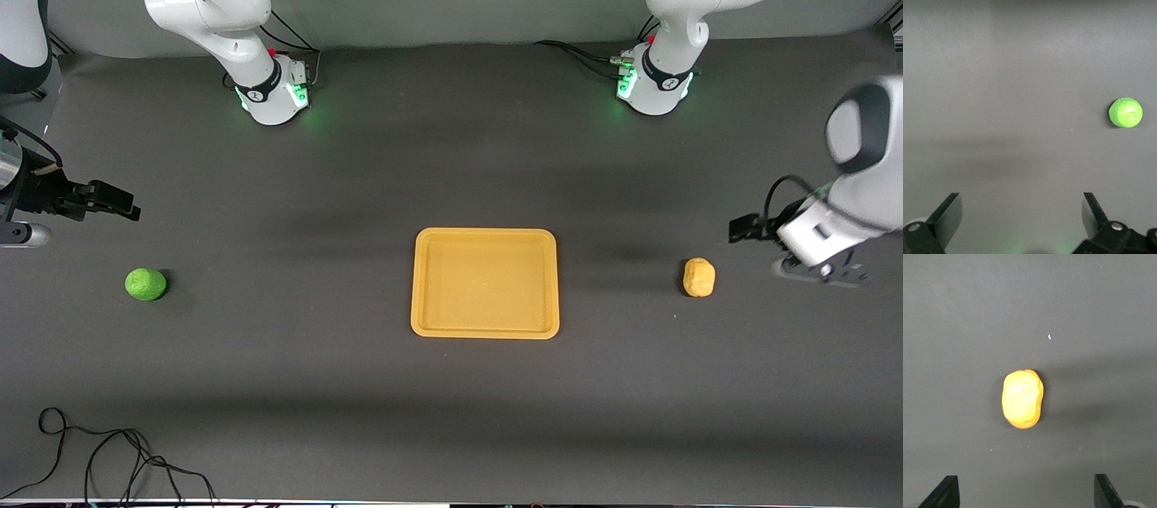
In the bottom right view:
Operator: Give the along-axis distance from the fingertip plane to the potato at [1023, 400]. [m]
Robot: 0.182
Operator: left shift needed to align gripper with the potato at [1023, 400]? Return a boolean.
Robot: True
